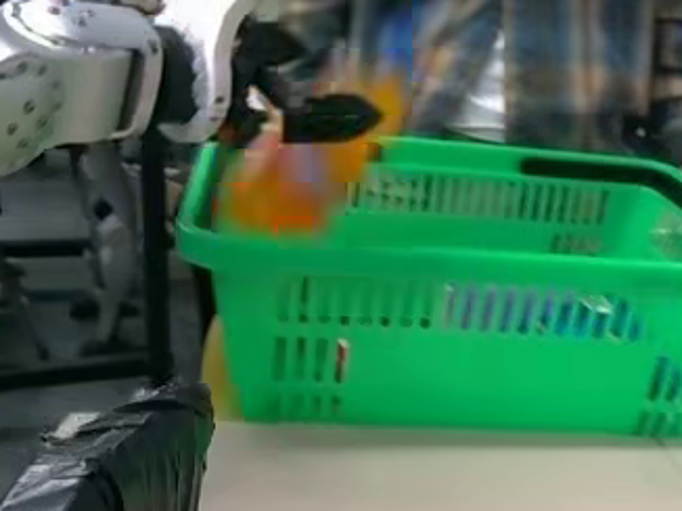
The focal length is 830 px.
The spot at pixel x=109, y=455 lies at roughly 7.4 centimetres from the camera.
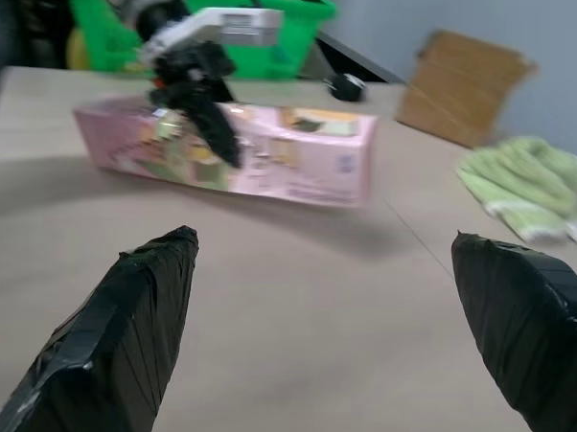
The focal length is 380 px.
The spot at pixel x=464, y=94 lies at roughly 53.5 centimetres from the camera.
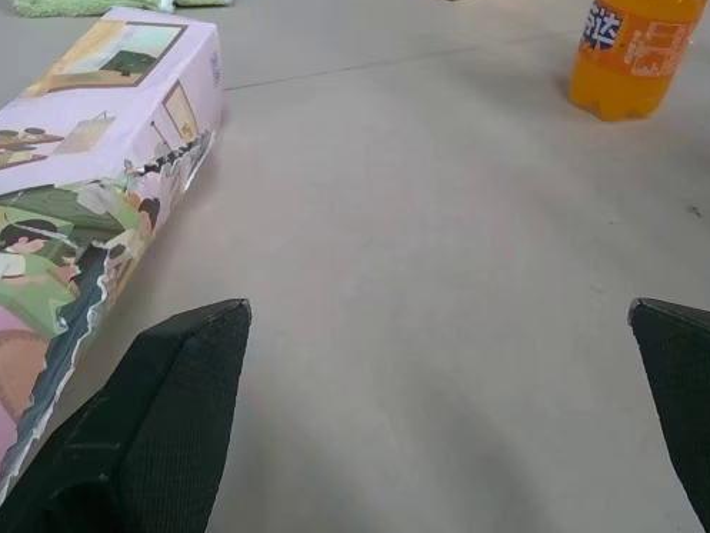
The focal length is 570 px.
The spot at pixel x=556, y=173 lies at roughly 27.6 centimetres from the camera.
